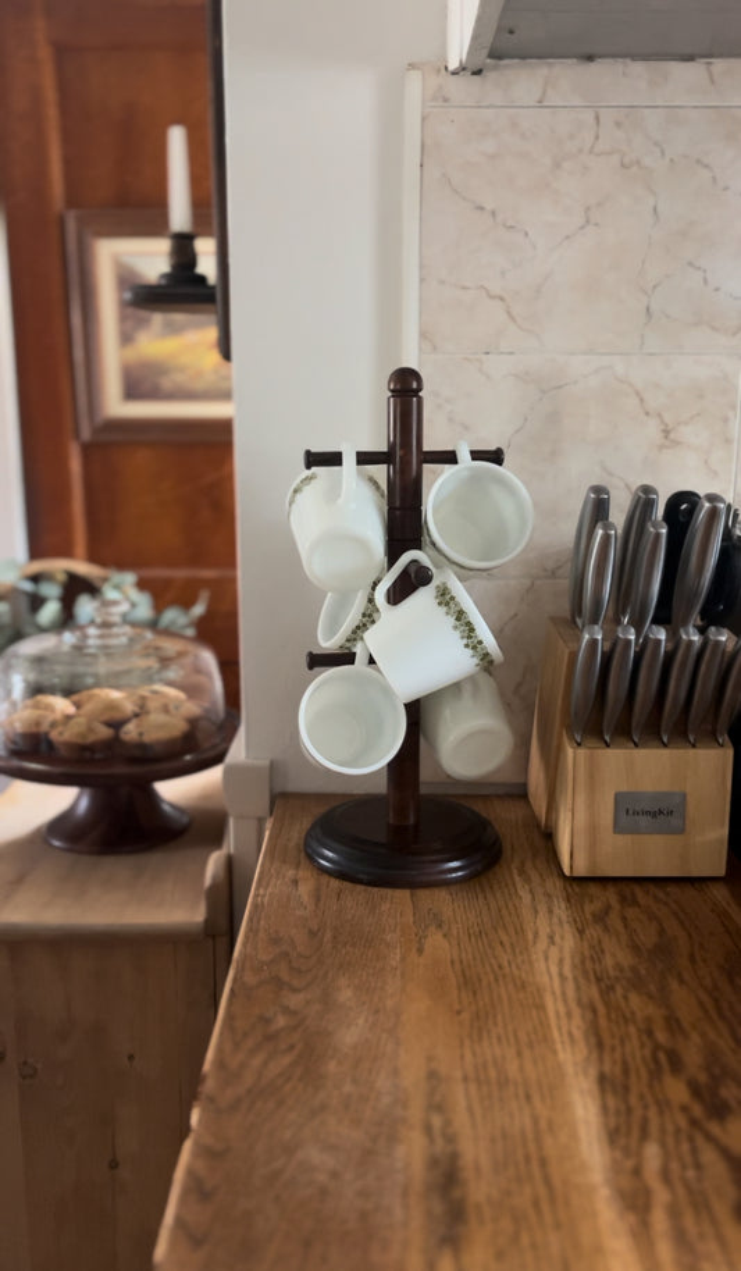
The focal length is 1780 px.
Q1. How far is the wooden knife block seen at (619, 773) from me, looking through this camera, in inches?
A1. 47.4in.

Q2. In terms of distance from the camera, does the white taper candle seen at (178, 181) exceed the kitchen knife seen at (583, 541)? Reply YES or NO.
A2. YES.

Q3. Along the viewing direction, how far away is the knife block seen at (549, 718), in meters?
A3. 1.271m.

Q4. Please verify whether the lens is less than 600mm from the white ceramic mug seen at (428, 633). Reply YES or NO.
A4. NO.

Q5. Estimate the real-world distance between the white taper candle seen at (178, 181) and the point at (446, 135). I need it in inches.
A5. 18.6in.

